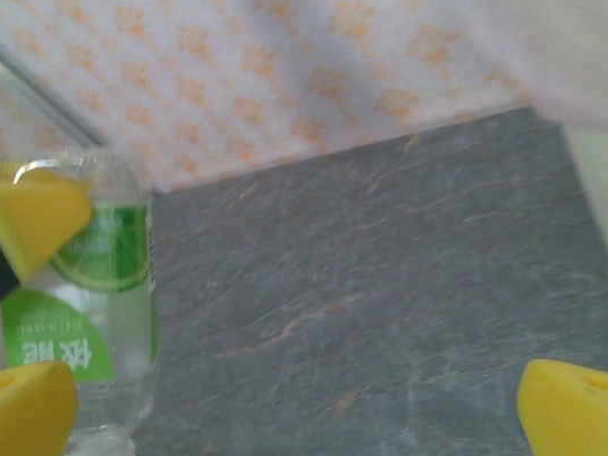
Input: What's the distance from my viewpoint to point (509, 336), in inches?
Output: 14.0
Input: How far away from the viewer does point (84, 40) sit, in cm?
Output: 64.9
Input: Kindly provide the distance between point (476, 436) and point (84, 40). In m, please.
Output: 0.703
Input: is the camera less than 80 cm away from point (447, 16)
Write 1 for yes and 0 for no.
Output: 1
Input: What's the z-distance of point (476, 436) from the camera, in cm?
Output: 32.5
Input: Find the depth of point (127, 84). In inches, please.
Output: 27.5
